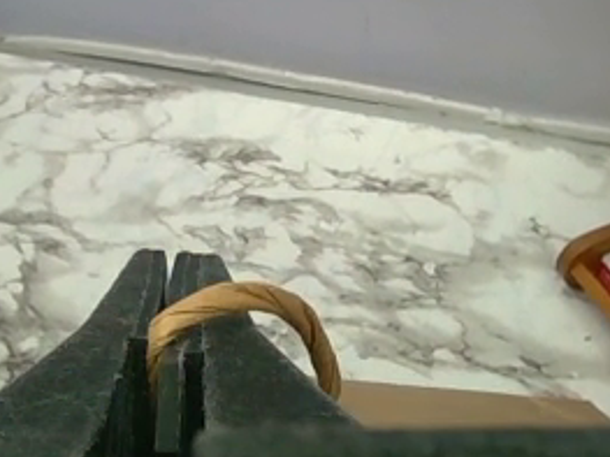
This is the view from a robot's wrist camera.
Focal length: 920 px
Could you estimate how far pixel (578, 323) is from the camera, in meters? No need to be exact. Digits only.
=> 0.59
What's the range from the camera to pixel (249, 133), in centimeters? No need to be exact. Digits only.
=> 78
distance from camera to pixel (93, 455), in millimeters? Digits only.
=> 68
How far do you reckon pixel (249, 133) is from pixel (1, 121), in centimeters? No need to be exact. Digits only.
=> 25
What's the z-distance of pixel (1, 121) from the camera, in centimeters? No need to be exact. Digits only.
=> 85
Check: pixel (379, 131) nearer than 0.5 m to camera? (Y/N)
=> N
